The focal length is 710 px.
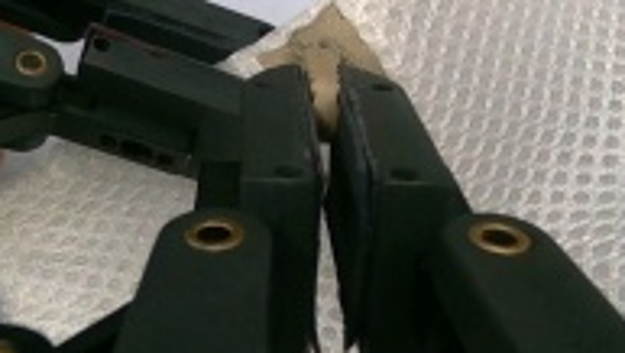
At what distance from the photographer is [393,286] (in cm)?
8.0

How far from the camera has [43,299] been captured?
147 mm

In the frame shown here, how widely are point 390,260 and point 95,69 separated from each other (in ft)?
0.256

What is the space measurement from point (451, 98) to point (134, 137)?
0.077 meters

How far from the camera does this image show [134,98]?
136 mm

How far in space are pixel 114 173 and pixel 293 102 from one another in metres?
0.081

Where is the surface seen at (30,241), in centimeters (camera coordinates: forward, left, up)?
(16.0, 6.5, -1.5)

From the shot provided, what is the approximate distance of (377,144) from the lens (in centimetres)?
8.5

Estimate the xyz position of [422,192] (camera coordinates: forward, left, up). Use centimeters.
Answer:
(7.6, -1.1, -0.2)

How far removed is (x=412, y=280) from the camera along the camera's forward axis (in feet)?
0.260

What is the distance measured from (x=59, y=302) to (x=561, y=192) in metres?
0.110

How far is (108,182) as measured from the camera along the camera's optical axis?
166 mm

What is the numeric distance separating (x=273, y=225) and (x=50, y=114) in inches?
2.82

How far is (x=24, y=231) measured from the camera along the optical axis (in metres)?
0.162

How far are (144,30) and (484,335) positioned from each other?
0.108 m

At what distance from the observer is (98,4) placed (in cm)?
14.5

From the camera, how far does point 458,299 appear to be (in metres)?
0.066

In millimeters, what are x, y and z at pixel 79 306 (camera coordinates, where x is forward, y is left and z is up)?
(144, 48, -26)
